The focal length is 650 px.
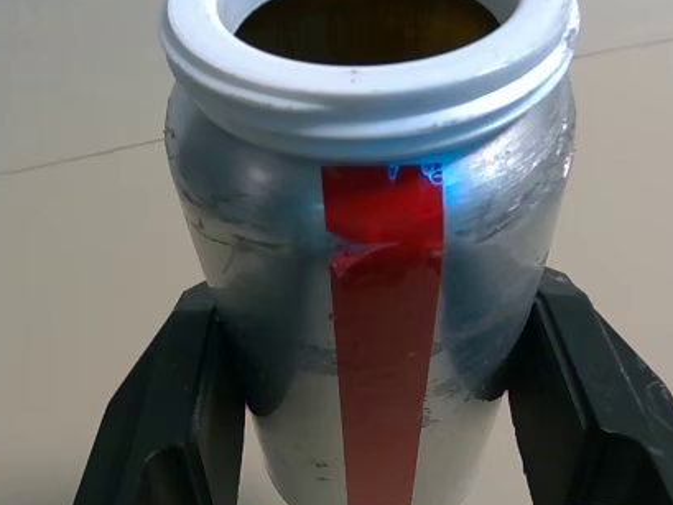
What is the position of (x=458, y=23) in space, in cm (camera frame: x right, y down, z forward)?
(1.6, -3.1, 8.8)

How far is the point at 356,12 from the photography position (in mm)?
92

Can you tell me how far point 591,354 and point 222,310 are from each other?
5.1 cm

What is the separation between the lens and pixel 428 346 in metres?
0.083

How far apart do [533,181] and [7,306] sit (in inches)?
10.66

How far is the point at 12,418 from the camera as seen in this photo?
235 millimetres

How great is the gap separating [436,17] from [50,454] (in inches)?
7.92

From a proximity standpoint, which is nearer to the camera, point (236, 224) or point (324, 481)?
point (236, 224)

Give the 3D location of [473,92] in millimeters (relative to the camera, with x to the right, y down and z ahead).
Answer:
(13, -16, 64)

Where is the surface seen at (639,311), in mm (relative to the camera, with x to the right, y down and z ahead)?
(117, 23, 251)

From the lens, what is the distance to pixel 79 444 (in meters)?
0.224

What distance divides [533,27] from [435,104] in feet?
0.048

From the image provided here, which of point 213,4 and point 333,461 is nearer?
point 213,4

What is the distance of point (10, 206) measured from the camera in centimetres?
33.9

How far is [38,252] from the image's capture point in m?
0.309

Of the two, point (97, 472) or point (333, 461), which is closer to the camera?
point (97, 472)

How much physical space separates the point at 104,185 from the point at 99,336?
0.111 meters

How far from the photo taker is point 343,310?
7.7cm

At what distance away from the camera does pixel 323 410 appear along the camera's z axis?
0.304 ft

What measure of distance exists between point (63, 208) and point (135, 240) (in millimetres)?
55

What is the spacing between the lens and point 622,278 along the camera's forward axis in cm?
26.4
